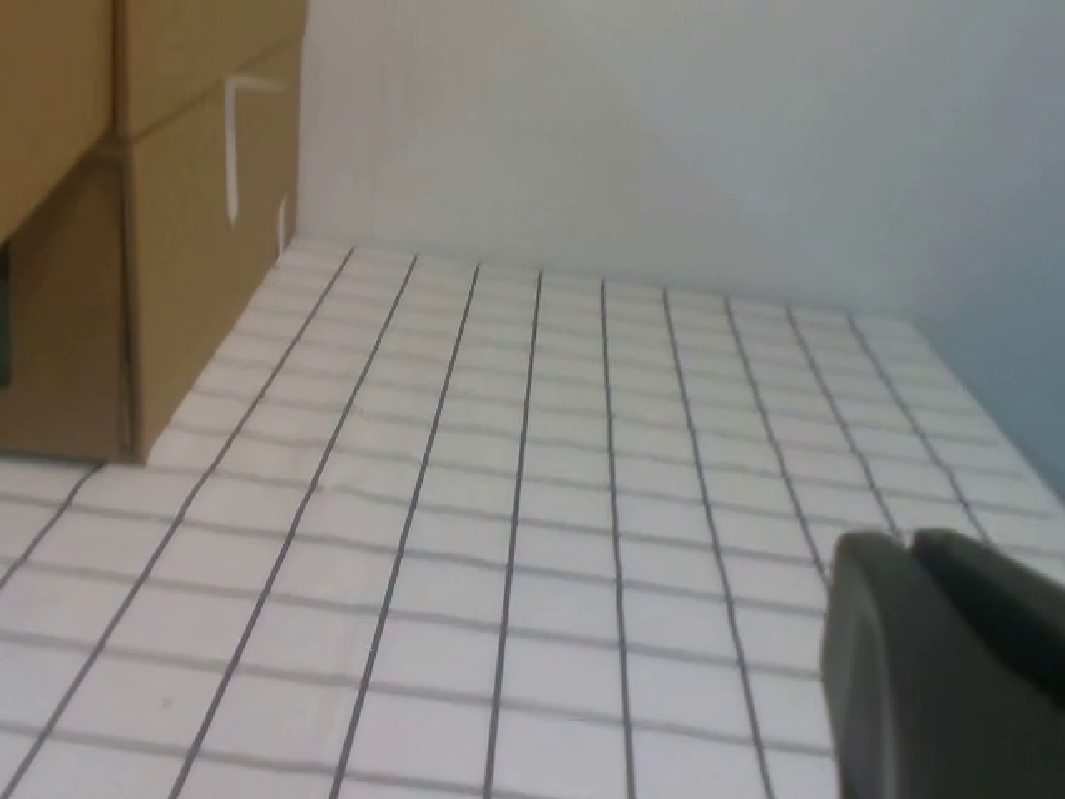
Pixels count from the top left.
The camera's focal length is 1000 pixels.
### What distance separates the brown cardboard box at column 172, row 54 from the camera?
about 434 millimetres

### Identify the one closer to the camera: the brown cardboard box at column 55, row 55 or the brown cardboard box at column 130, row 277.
the brown cardboard box at column 55, row 55

